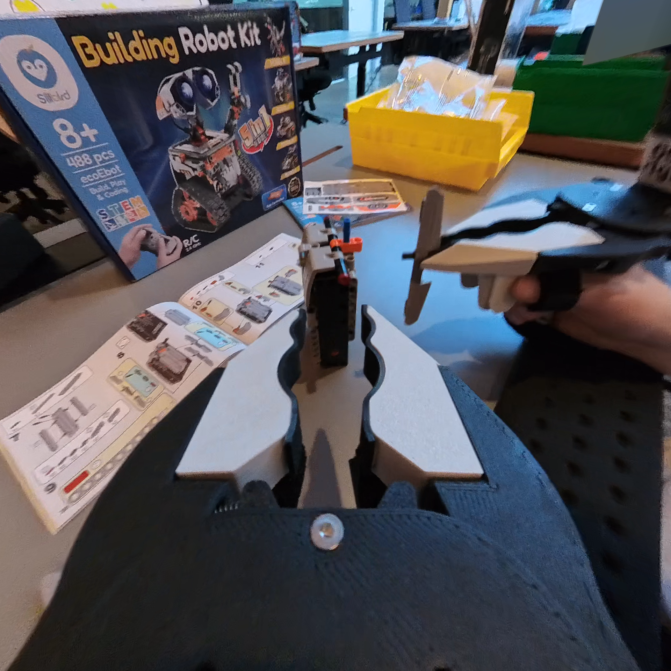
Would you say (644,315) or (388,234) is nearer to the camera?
(644,315)

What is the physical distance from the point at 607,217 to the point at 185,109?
401 millimetres

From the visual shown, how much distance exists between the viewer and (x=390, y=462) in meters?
0.07

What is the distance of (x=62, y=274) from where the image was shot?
0.38 meters

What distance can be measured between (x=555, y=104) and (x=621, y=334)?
649mm

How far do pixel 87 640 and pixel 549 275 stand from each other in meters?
0.24

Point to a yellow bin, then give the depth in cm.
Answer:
[428, 145], 49.1 cm

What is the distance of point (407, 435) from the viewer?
0.234ft

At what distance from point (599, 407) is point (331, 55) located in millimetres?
2829

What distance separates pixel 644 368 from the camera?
231 millimetres

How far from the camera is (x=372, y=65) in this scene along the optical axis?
3.86m

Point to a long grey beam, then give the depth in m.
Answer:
(423, 254), 0.185 m

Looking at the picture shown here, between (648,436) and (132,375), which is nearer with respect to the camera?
(648,436)

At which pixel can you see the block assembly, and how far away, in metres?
(328,290), 0.196 metres

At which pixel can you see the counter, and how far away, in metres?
(454, 326), 0.296 metres

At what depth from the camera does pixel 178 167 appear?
33.4 cm

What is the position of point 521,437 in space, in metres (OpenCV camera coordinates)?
(0.132, 0.072, 0.199)

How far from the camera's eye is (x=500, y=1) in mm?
773

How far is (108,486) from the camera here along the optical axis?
6.1 cm

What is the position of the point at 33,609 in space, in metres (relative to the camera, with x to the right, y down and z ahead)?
(-0.175, 0.158, 0.162)

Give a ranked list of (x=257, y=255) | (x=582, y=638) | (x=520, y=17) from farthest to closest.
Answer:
(x=520, y=17), (x=257, y=255), (x=582, y=638)
